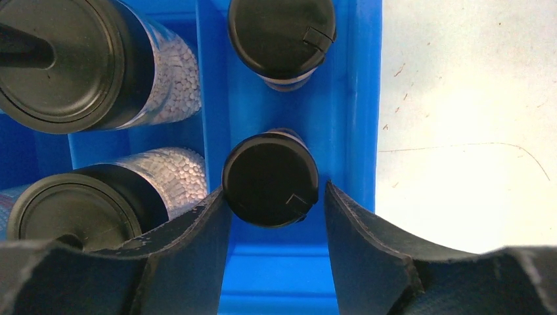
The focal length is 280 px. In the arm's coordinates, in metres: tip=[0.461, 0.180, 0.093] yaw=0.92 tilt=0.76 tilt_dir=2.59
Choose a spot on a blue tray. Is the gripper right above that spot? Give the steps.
Blue tray: at (277, 272)
Going straight down, the gripper lands at: (277, 189)
Error right in the picture ≈ -0.004 m
Error up in the picture ≈ -0.069 m
Picture right, in the arm's axes = (cos(yaw), sin(yaw)) = (cos(0.92), sin(0.92)) = (0.606, 0.796)
Picture up, in the arm's axes = (-sin(yaw), cos(yaw)) = (-0.796, 0.606)
Move = error right × picture right + error up × picture up = -0.004 × (0.606, 0.796) + (-0.069) × (-0.796, 0.606) = (0.053, -0.045) m
Target = tip + move = (0.461, 0.180) + (0.053, -0.045) = (0.514, 0.135) m
Length of the move = √(0.053² + (-0.045)²) = 0.070 m
Lined up (within 0.02 m)? 0.070 ≥ 0.02, so no
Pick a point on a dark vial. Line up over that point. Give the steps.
Dark vial: at (281, 29)
Going straight down, the gripper lands at: (277, 189)
Error right in the picture ≈ 0.004 m
Error up in the picture ≈ 0.069 m
Picture right, in the arm's axes = (cos(yaw), sin(yaw)) = (cos(0.92), sin(0.92)) = (0.606, 0.796)
Picture up, in the arm's axes = (-sin(yaw), cos(yaw)) = (-0.796, 0.606)
Move = error right × picture right + error up × picture up = 0.004 × (0.606, 0.796) + 0.069 × (-0.796, 0.606) = (-0.053, 0.045) m
Target = tip + move = (0.461, 0.180) + (-0.053, 0.045) = (0.408, 0.225) m
Length of the move = √((-0.053)² + 0.045²) = 0.070 m
Lined up before the move (within 0.02 m)? 0.070 ≥ 0.02, so no
